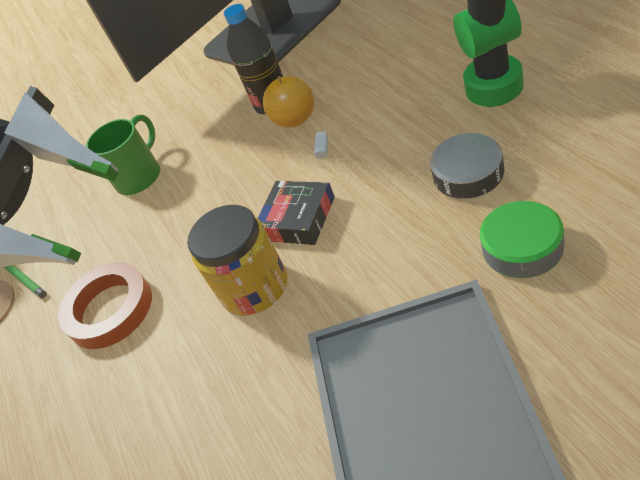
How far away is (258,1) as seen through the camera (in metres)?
1.11

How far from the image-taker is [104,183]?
1036mm

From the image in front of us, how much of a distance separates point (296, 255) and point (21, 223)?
1.547 feet

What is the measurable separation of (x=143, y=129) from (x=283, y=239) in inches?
15.65

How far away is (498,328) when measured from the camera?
26.41 inches

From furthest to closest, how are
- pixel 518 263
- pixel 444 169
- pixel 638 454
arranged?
1. pixel 444 169
2. pixel 518 263
3. pixel 638 454

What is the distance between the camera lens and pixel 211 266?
721 mm

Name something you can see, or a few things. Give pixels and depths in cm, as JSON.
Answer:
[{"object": "mug", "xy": [128, 155], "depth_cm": 95.3}, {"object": "jar", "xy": [237, 259], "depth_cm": 71.6}]

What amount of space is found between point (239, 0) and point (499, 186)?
0.73 m

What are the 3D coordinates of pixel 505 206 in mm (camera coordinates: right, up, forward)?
(201, 36, 737)

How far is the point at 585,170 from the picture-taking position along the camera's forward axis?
30.84 inches

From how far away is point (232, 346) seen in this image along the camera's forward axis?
764mm

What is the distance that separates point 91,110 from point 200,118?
9.45 inches

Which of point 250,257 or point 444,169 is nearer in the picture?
point 250,257

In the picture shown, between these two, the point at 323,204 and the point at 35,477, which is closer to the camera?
the point at 35,477

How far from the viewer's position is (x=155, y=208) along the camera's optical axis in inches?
37.86

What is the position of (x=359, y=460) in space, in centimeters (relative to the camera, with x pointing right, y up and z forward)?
(3.7, -20.5, 63.2)

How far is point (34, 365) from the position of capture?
83.2cm
